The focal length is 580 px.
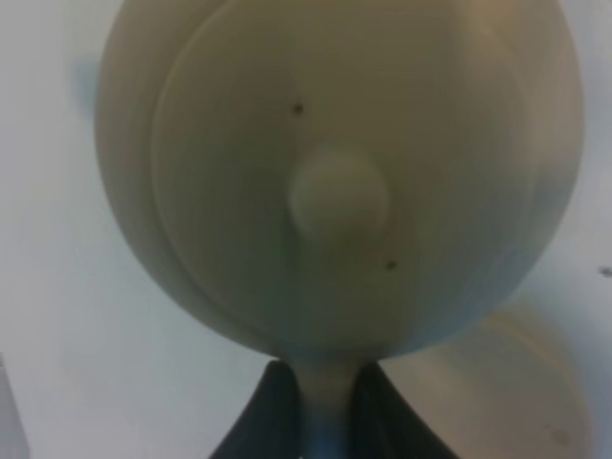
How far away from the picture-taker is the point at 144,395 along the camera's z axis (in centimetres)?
31.1

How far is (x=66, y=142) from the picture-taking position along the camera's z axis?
26.7 cm

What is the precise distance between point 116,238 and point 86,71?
77mm

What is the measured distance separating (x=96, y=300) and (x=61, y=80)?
0.111m

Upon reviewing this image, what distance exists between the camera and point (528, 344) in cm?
23.7

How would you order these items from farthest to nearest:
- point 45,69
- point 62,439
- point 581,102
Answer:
1. point 62,439
2. point 45,69
3. point 581,102

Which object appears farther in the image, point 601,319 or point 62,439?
point 62,439

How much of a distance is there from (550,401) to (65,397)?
0.255m

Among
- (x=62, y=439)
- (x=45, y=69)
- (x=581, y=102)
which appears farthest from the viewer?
(x=62, y=439)

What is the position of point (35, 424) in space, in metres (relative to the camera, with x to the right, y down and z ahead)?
(-0.160, 0.118, 0.350)

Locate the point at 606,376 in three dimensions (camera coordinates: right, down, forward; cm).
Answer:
(12.2, 6.0, 23.7)

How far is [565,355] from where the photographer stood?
23.7 cm

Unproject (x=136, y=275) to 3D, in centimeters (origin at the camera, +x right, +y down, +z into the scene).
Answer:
(-8.2, 2.4, 28.4)

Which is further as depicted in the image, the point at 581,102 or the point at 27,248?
the point at 27,248

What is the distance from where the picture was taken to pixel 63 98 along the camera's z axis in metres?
0.260

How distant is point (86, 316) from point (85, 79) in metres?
0.125

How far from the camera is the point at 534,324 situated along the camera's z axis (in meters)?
0.237

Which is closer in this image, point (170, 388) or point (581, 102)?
point (581, 102)

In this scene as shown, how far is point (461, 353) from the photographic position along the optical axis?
237 mm

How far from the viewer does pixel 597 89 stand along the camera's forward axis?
7.54 inches

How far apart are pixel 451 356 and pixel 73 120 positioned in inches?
7.58

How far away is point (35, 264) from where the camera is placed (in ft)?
1.000

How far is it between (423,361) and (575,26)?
5.36 inches
